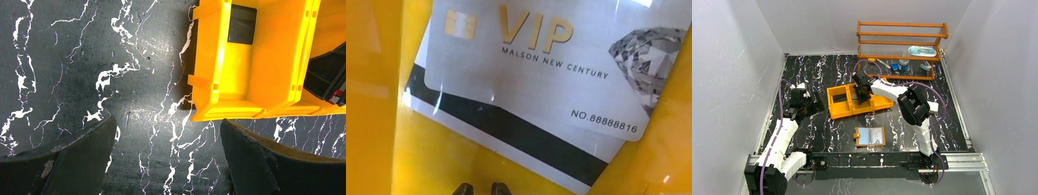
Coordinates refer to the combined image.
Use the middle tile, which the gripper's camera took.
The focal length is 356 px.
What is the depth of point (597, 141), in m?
0.13
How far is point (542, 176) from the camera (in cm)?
14.0
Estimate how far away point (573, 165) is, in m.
0.13
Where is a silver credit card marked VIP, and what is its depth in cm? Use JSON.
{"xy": [559, 46], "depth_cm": 11.8}
